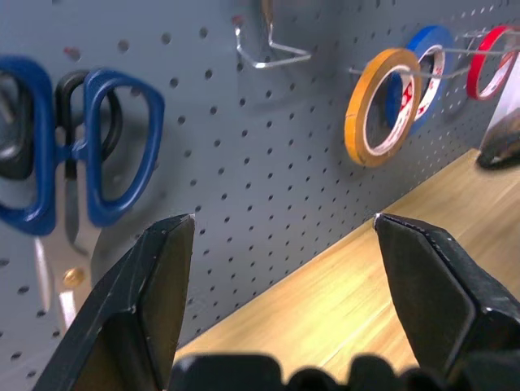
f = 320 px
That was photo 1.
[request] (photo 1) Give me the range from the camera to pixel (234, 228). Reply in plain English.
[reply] Approximately 12.4 inches.
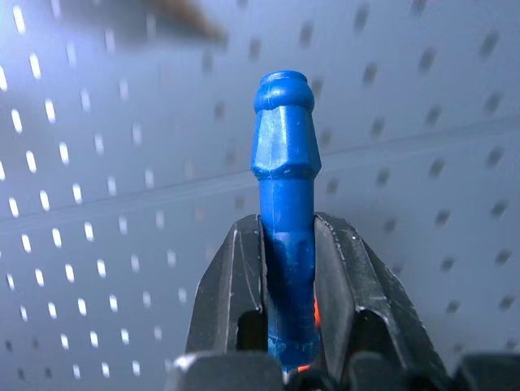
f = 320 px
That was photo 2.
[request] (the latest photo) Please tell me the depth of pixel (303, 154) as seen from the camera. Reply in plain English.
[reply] Pixel (303, 154) sits about 3.6 inches away.
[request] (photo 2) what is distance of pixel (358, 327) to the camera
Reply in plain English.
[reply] Estimated at 2.5 inches.
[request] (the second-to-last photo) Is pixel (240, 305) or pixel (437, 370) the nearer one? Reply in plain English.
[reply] Going with pixel (437, 370).
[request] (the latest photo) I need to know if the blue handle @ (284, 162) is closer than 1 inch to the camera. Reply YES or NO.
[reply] NO.
